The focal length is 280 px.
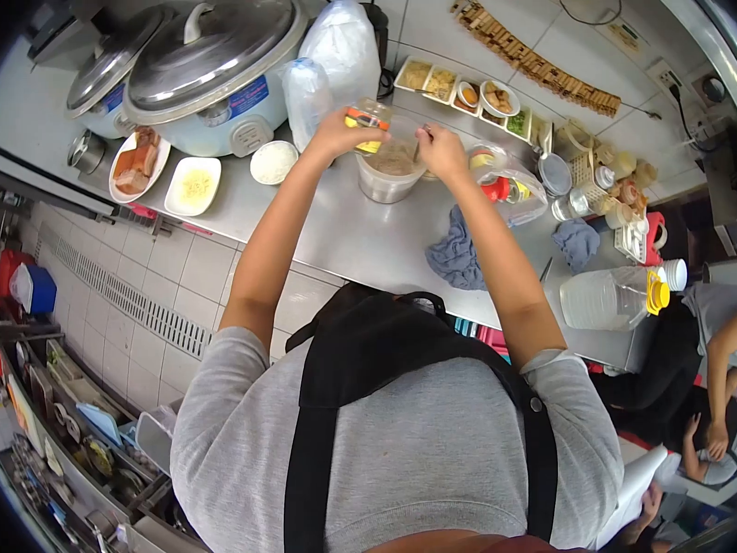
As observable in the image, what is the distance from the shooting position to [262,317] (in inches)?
13.71

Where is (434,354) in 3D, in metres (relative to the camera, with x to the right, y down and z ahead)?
(0.064, 0.076, 0.265)

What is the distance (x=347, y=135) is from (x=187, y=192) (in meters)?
0.475

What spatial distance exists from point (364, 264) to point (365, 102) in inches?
15.45

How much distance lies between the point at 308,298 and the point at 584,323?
1166 mm

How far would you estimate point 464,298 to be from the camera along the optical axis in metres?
0.610

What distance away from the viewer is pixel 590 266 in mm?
630

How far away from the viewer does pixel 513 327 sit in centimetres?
32.7

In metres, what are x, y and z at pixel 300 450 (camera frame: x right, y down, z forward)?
(-0.049, 0.121, 0.167)

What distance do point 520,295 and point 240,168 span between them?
62.2cm

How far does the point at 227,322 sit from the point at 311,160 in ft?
0.765

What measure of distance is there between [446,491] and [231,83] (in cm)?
57.6

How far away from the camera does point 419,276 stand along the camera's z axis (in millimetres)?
626

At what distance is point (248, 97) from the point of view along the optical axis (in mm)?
418

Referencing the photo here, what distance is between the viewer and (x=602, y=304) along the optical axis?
1.530 ft

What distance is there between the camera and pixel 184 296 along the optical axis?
1318mm

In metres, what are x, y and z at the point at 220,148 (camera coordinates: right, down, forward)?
(-0.340, -0.288, 0.534)

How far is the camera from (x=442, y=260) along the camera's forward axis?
0.601 meters

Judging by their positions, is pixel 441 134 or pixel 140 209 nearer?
pixel 441 134
